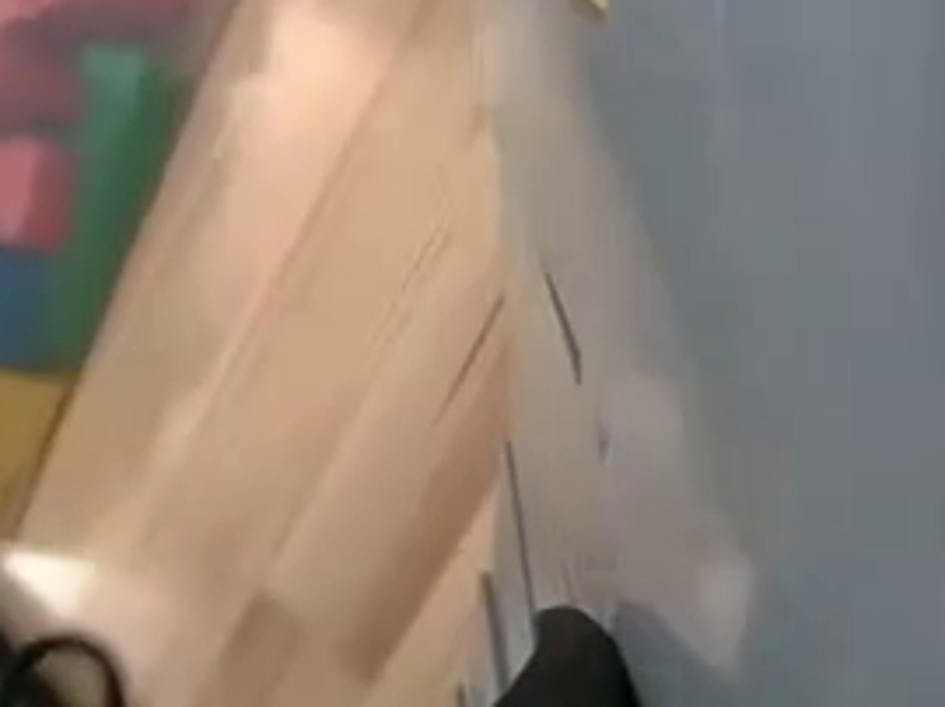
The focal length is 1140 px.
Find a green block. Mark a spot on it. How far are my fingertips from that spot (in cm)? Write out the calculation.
Where the fingertips would meet: pixel (629, 662), depth ≈ 11.0 cm
Green block: pixel (138, 99), depth ≈ 33.4 cm
Forward = object depth - fingertip depth = 33.4 - 11.0 = 22.4 cm
Right of the fingertips ≈ -12.4 cm
Down from the fingertips ≈ -12.7 cm
Straight-line distance = √(forward² + right² + down²) = √(22.4² + (-12.4)² + (-12.7)²) = 28.6 cm
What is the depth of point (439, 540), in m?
0.290
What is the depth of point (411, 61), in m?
0.311
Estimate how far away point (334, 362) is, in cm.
31.3
